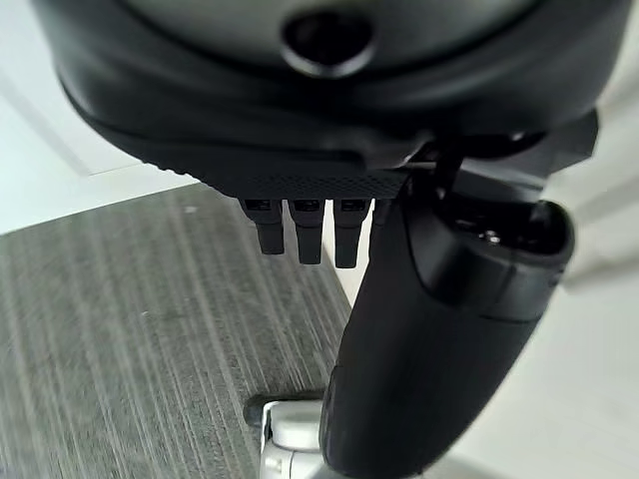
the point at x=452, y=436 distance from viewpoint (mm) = 82
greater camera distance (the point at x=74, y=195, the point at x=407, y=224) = point at x=74, y=195
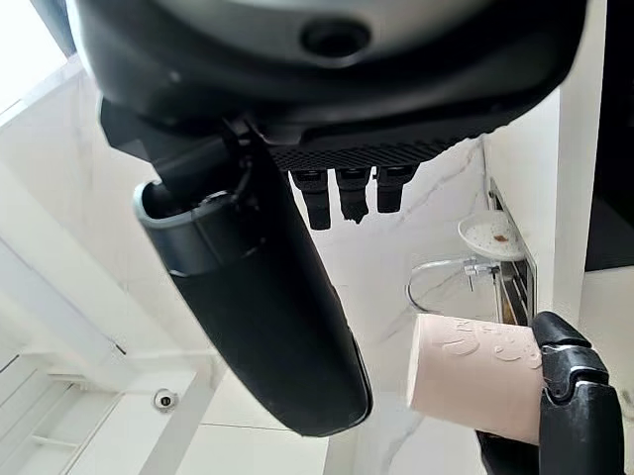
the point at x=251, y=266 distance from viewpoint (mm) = 66
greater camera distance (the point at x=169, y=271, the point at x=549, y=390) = point at x=549, y=390
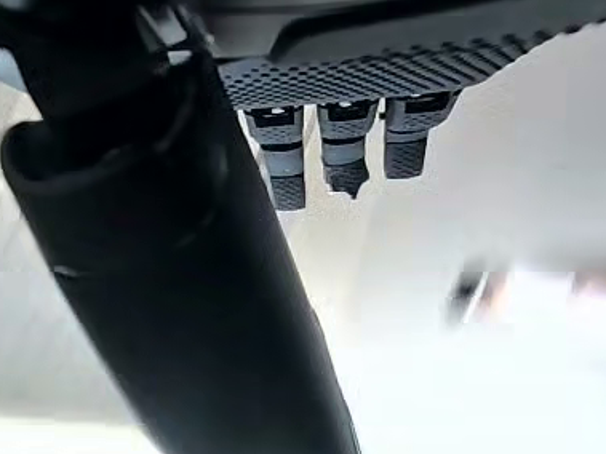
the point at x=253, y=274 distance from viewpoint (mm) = 66
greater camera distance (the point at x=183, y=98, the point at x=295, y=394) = point at x=295, y=394
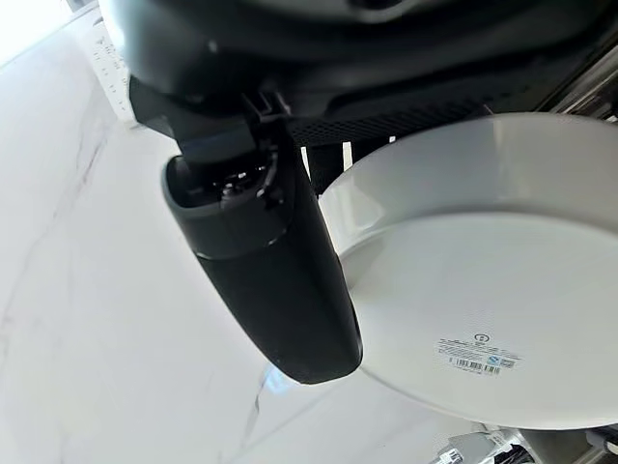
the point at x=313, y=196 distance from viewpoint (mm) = 67
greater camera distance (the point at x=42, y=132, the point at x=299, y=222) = point at x=42, y=132
